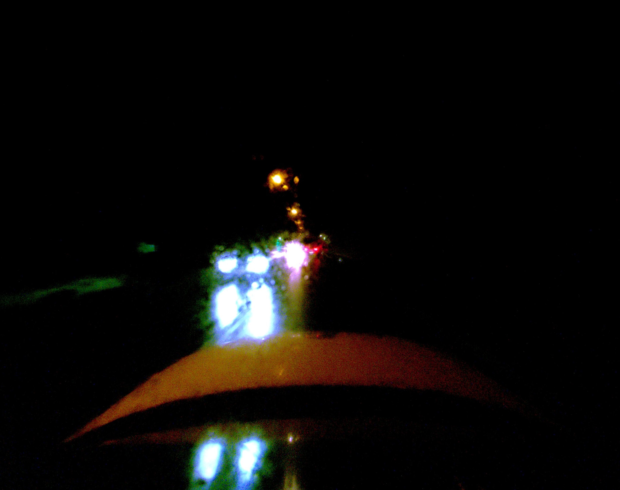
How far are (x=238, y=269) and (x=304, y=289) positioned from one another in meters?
5.64

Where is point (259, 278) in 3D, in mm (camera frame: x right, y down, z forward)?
(-2962, 1851, 12552)

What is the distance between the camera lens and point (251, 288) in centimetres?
1247

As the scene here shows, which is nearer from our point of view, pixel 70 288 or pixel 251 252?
pixel 70 288

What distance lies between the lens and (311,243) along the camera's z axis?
29.1 m

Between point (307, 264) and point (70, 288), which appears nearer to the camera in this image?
point (70, 288)

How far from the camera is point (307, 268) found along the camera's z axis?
28.9m

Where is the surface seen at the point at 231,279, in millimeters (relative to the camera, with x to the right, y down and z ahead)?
(-4412, 1892, 12399)

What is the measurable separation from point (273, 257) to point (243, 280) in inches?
80.7

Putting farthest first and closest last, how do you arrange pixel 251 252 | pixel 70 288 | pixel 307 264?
pixel 307 264 → pixel 251 252 → pixel 70 288

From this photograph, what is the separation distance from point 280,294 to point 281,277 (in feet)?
10.8

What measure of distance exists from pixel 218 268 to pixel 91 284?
8.40 meters

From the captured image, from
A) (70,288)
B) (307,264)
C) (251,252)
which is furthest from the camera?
(307,264)

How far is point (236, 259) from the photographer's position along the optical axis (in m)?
12.5

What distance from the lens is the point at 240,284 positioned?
12.4 meters

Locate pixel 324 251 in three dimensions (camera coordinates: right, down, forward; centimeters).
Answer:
(133, 91, 2910)

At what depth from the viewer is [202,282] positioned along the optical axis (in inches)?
400

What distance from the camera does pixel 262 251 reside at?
1280cm

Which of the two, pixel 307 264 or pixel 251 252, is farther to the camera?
pixel 307 264

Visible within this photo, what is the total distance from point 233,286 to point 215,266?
12.6 feet

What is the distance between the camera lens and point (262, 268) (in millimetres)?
12877

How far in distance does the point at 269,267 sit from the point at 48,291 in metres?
8.24

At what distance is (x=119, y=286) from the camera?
7.71m
